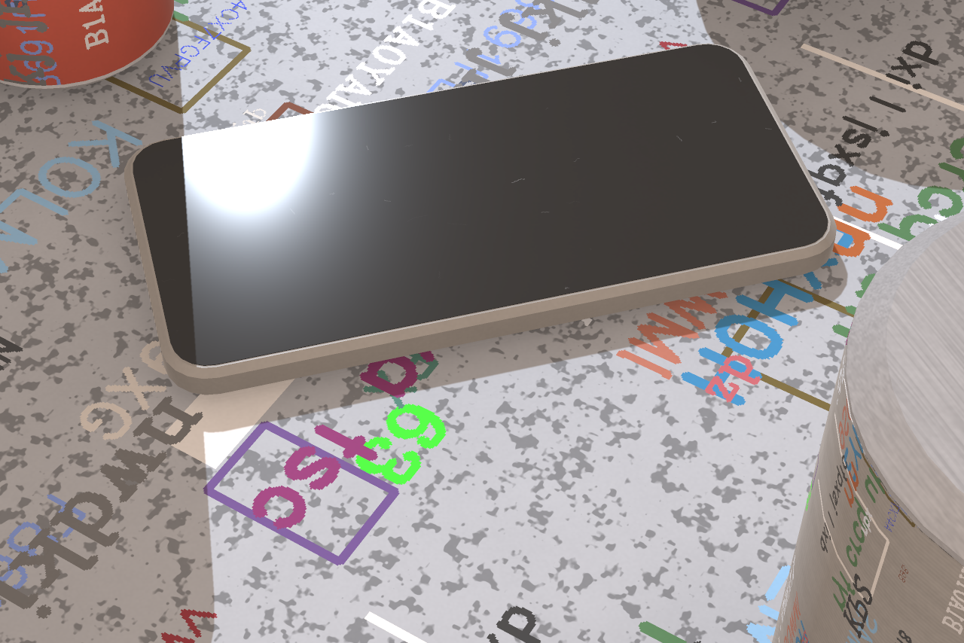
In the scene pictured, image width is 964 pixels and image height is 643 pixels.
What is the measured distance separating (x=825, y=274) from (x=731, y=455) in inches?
2.08

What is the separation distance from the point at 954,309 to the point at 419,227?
179mm

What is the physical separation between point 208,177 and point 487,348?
0.236ft

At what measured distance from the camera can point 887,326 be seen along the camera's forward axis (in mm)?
220

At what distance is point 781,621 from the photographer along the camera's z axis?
0.265m

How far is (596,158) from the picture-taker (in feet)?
1.314

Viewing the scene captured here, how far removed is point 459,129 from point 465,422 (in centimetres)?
7.5

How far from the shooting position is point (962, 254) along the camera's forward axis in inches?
8.97

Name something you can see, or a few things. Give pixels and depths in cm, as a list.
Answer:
- phone (467, 215): 38.9 cm

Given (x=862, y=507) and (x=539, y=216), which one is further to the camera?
(x=539, y=216)

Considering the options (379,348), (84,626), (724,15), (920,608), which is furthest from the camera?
(724,15)

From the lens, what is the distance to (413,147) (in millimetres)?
402

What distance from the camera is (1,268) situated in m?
0.389

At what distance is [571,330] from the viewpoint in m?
0.380

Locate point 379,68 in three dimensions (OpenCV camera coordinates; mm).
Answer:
(-24, -58, 431)

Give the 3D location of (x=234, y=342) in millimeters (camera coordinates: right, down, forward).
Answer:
(-48, 4, 366)

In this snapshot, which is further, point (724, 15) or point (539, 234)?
point (724, 15)

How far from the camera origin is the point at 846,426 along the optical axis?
22.0cm
